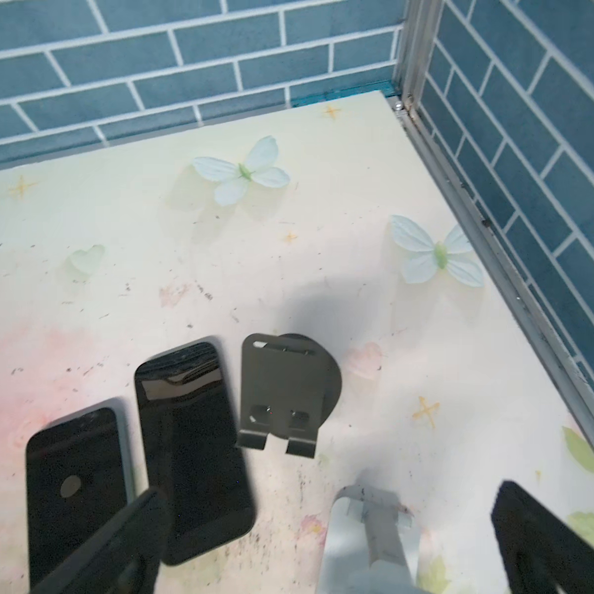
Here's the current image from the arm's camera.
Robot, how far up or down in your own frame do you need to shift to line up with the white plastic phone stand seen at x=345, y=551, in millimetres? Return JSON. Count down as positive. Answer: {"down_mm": 169}
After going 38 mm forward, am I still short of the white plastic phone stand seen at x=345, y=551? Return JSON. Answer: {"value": true}
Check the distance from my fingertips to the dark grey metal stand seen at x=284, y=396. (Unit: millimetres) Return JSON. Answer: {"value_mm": 146}
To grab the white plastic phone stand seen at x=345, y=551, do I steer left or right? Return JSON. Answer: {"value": "right"}
